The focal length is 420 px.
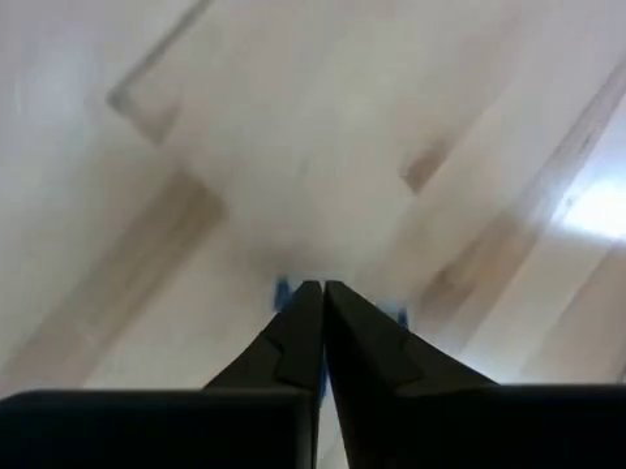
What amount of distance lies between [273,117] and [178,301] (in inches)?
2.34

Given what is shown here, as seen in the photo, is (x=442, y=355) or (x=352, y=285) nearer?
(x=442, y=355)

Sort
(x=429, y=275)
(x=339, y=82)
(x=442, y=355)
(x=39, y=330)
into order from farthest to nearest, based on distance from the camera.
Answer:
(x=429, y=275), (x=339, y=82), (x=39, y=330), (x=442, y=355)

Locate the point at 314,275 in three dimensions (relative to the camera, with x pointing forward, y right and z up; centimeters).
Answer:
(13.5, 0.0, -1.3)

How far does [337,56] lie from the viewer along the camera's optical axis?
0.415 ft

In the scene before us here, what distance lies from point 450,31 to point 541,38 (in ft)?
0.133

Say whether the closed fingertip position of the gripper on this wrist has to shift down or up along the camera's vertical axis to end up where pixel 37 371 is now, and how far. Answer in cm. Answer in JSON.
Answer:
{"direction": "down", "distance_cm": 1.8}

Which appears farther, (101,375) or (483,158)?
(483,158)

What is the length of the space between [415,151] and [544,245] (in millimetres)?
73

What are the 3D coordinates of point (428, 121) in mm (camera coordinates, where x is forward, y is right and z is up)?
(143, 38, 37)

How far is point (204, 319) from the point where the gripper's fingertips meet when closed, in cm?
4.0

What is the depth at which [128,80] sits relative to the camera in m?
0.105

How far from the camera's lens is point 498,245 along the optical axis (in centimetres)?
16.3

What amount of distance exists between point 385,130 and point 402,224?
32 millimetres

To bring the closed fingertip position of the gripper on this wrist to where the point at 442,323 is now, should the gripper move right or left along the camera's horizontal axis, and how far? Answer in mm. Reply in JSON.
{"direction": "right", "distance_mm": 43}

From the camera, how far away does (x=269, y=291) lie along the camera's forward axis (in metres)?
0.130

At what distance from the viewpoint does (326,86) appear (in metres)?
0.127

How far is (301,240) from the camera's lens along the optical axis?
0.132 metres

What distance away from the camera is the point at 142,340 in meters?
0.117

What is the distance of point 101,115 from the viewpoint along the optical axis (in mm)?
104

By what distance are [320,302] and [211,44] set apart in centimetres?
7.4

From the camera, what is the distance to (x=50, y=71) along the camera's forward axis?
0.322 feet

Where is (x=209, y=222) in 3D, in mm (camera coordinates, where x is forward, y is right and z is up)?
(120, -30, 4)

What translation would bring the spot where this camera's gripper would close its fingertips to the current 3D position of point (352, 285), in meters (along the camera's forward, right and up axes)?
(0.032, 0.009, 0.001)

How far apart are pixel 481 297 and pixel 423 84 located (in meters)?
0.082

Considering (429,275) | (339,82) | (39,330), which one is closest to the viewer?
(39,330)

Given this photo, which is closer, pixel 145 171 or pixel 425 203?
pixel 145 171
